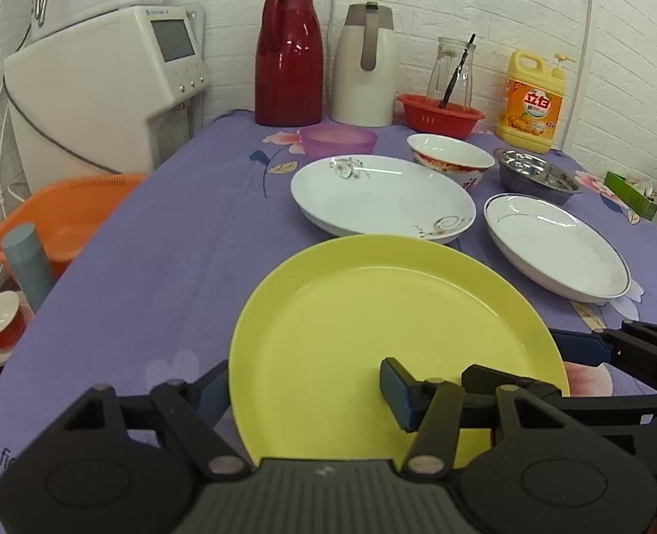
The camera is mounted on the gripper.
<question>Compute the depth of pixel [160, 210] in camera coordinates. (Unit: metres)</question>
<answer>Maybe 0.320 m.</answer>
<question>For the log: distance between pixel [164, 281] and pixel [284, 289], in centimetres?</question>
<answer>Around 12.3 cm.</answer>
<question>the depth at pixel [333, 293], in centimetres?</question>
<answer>Pixel [333, 293] sits about 18.6 cm away.</answer>
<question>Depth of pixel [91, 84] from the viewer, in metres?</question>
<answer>It's roughly 0.456 m from the lens.</answer>
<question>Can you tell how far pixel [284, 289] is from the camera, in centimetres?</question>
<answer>17.2 cm from the camera.</answer>
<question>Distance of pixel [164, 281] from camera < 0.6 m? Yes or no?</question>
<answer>Yes.</answer>
